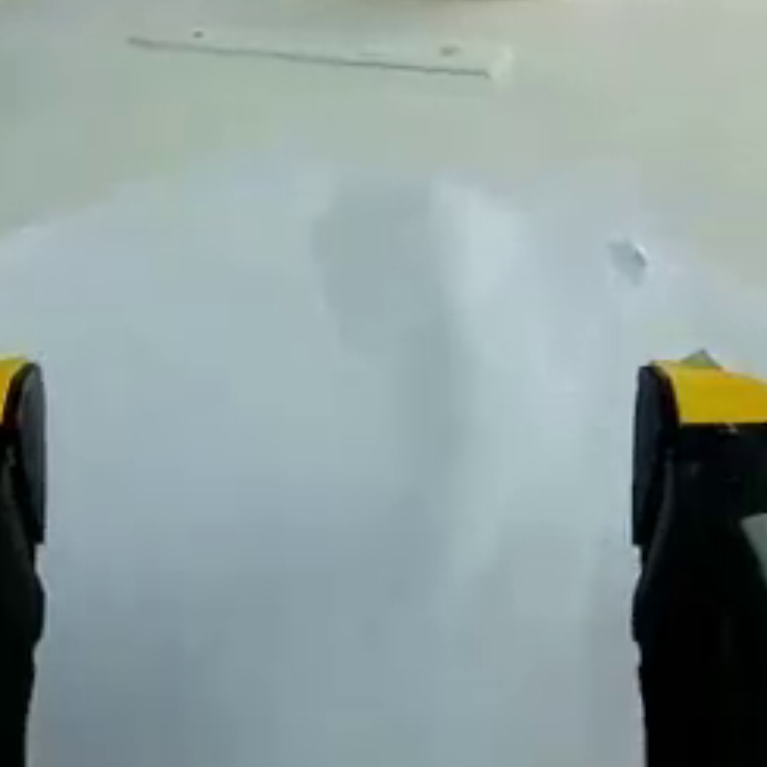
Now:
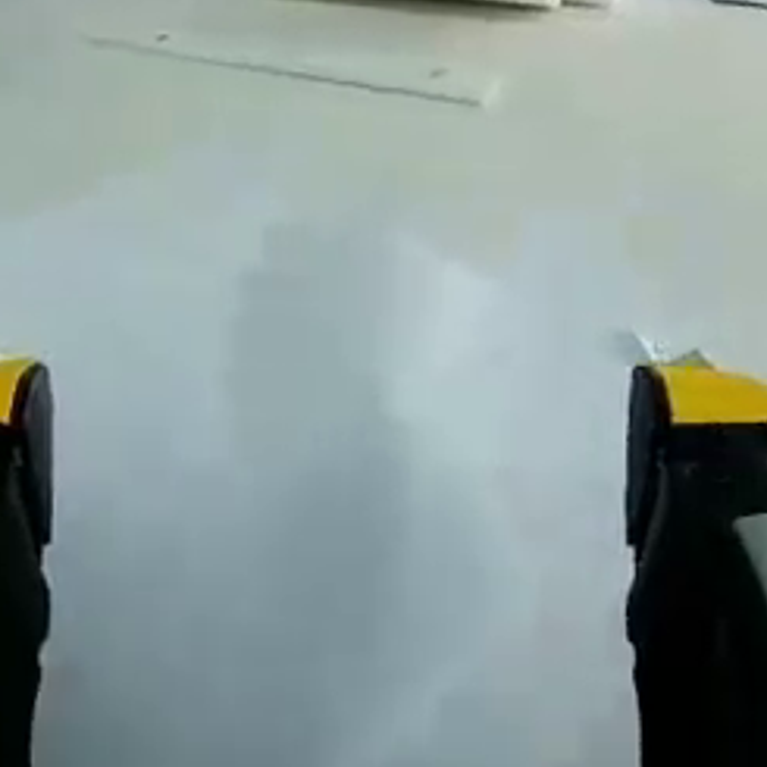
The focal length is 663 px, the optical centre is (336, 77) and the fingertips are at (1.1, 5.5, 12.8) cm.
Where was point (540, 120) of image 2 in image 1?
[542, 97]
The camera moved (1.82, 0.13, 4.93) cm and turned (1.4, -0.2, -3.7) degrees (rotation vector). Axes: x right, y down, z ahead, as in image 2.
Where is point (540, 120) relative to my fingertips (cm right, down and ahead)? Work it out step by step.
Same point in image 1: (542, 97)
Lens distortion: small
Without the rotation = (542, 97) rotated by (-1.4, 0.2, 3.7) degrees = (543, 127)
Disparity in y = 127 - 120 = 7 px, too small to triangulate
Depth by eye ≈ 32.3 cm
Right of the camera ≈ 10.3 cm
Down from the camera ≈ 2.2 cm
Offset = (right, down, depth) - fingertips = (10.3, 2.2, 32.3) - (1.1, 5.5, 12.8) = (9.2, -3.3, 19.5) cm
If I closed now, would that point be between the fingertips? no
